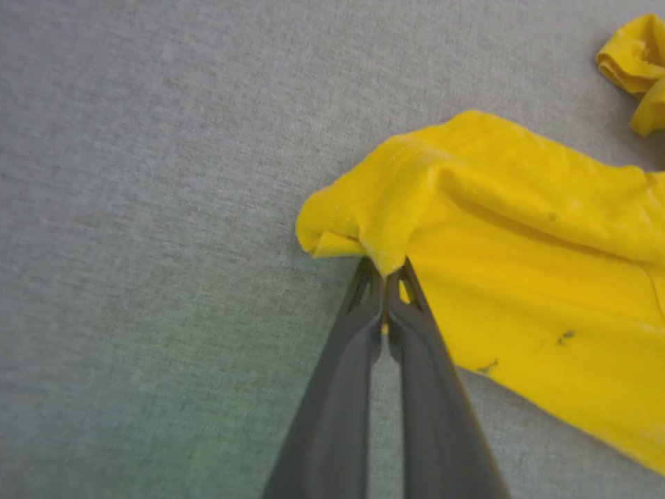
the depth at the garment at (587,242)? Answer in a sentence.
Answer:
From the viewpoint of this photo, the garment at (587,242) is 113mm away.
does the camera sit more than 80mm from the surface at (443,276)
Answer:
Yes
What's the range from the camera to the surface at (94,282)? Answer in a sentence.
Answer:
The camera is separated from the surface at (94,282) by 102mm.
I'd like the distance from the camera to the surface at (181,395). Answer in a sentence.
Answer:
Judging by eye, the surface at (181,395) is 102mm from the camera.
